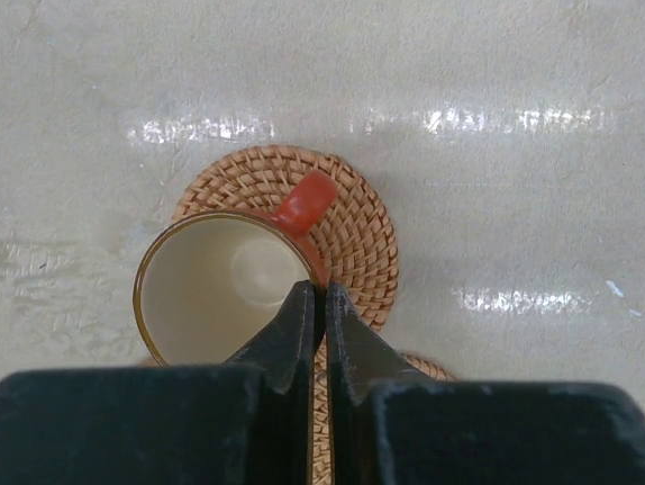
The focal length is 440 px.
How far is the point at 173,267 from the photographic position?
0.155 metres

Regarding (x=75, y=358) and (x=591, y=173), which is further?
(x=75, y=358)

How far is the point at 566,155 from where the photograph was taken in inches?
7.00

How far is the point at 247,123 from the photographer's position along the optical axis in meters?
0.193

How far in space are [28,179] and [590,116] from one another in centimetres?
25.4

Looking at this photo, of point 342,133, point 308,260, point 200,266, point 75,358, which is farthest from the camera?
point 75,358

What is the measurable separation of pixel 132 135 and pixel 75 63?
0.133 ft

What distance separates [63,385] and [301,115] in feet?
0.556

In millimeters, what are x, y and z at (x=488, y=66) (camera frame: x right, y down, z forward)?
(67, -70, 175)

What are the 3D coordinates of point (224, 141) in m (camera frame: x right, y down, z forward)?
(-0.044, -0.045, 0.197)

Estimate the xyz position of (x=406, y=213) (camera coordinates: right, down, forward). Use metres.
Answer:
(0.036, -0.013, 0.192)

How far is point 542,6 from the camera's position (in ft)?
0.552

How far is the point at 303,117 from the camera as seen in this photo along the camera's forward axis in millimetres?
190

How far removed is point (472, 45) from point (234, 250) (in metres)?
0.126

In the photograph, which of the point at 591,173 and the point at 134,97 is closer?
the point at 591,173

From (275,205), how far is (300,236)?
0.054 meters

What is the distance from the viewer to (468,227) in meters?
0.189

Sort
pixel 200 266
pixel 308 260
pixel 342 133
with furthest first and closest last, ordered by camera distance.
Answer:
pixel 342 133
pixel 200 266
pixel 308 260

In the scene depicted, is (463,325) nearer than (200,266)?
No

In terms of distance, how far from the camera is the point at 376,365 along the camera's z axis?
81 millimetres

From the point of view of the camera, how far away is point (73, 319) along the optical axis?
226mm

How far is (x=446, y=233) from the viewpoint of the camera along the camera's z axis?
0.627ft

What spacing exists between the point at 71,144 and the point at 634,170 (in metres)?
0.247
